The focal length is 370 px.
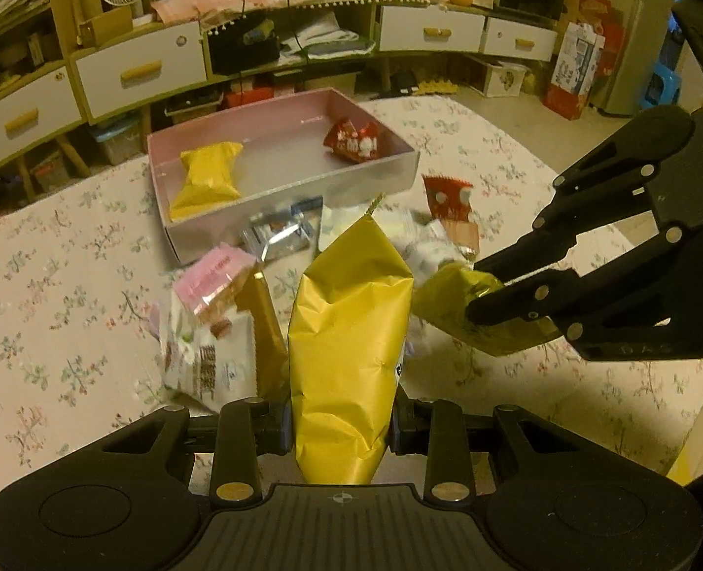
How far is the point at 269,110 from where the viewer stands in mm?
438

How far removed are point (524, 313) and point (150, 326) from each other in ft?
0.889

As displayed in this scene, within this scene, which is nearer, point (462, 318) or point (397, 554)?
point (397, 554)

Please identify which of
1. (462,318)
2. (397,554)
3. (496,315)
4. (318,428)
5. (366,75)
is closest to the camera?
(397,554)

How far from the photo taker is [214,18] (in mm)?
773

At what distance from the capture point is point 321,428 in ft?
0.352

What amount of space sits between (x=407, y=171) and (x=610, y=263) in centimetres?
28.0

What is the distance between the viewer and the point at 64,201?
14.59 inches

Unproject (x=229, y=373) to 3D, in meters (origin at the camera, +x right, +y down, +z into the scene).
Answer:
(-0.075, 0.054, 0.213)

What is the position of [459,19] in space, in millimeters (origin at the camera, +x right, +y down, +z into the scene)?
(403, -985, 1057)

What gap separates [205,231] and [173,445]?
254 mm

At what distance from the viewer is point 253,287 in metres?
0.259

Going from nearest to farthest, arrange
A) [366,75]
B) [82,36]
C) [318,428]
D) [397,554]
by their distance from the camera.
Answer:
[397,554]
[318,428]
[82,36]
[366,75]

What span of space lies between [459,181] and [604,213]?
7.03 inches

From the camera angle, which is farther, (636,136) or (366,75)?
(366,75)

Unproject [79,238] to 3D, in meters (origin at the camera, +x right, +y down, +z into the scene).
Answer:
(-0.307, -0.056, 0.331)

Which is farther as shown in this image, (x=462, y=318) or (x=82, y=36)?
(x=82, y=36)

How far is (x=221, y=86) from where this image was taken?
985 mm

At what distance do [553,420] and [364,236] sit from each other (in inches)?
8.36

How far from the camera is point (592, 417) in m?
0.229

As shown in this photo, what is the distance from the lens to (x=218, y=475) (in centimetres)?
6.3

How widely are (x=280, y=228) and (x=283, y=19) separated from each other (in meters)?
0.994

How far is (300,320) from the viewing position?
126 millimetres
